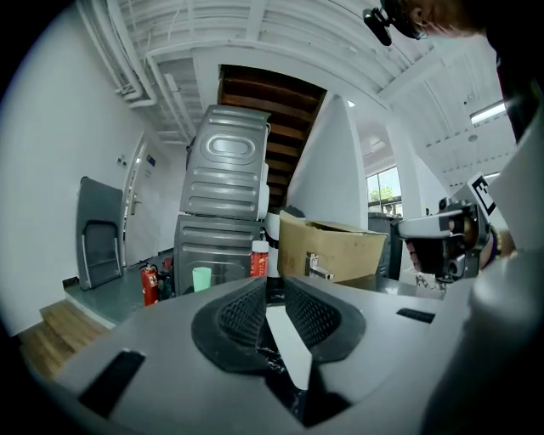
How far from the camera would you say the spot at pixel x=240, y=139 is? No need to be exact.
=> 78 centimeters
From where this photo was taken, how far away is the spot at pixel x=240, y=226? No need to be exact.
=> 75 centimeters
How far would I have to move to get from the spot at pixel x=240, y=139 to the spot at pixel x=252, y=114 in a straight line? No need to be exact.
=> 26 centimeters
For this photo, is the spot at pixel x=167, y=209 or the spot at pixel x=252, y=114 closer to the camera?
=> the spot at pixel x=252, y=114
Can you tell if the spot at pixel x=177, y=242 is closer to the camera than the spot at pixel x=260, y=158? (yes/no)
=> yes
